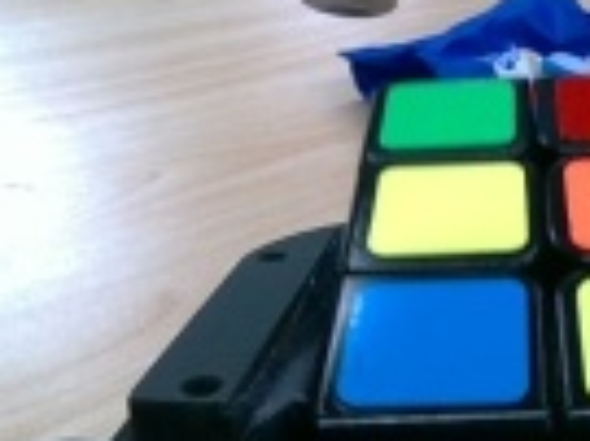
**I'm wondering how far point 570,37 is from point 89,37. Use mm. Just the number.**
203

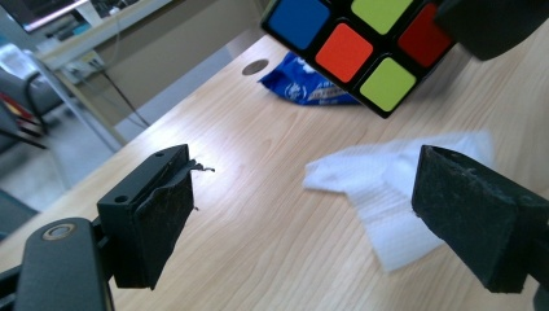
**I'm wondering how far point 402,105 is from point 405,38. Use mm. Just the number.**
183

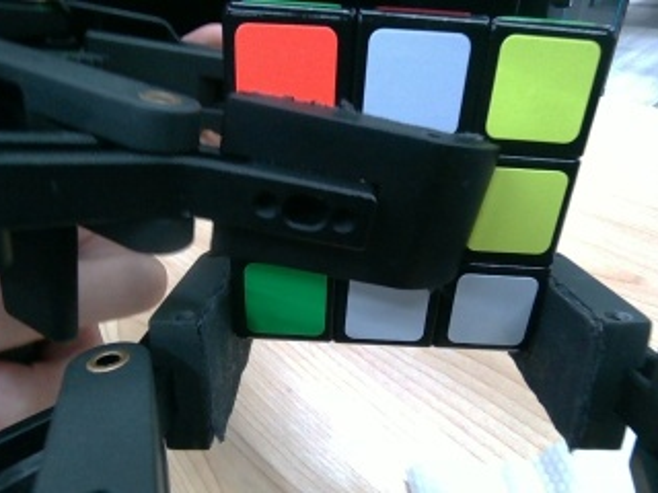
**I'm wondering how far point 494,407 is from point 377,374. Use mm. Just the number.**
56

